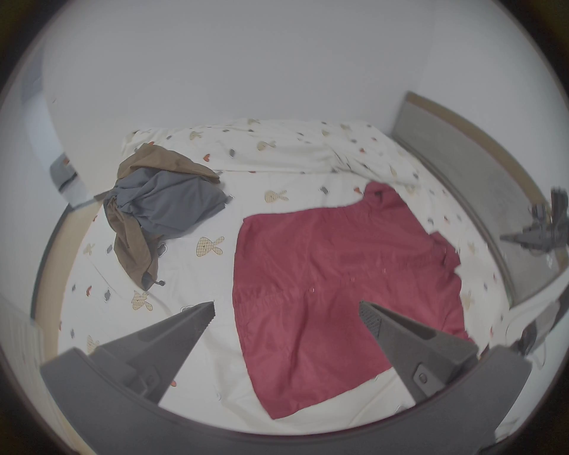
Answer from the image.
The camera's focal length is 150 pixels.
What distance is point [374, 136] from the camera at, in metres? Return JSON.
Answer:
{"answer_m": 0.773}
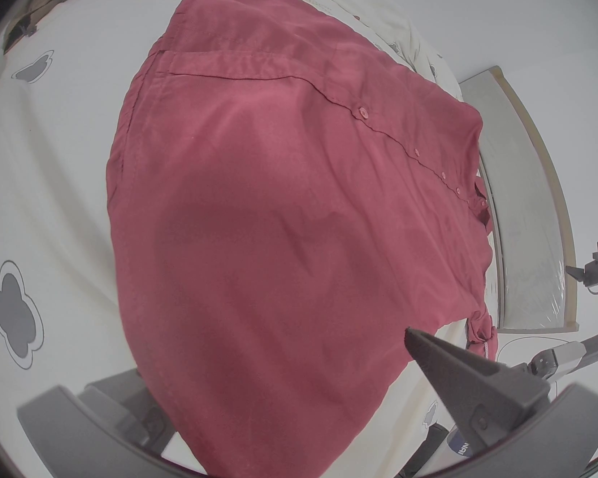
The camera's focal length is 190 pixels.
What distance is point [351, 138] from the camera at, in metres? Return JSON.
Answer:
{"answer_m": 0.120}
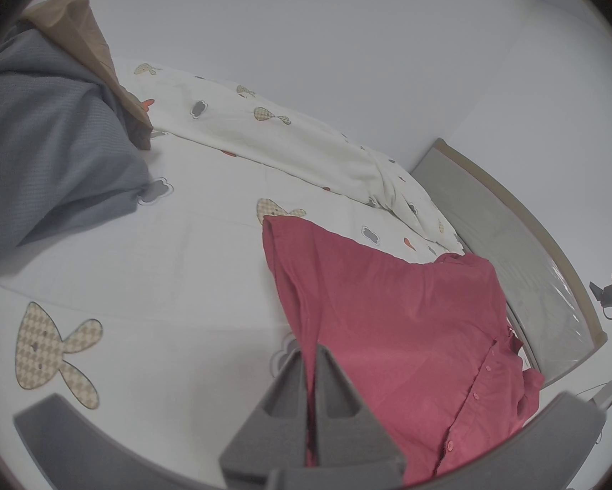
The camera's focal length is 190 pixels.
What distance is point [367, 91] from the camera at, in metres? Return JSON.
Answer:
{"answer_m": 0.699}
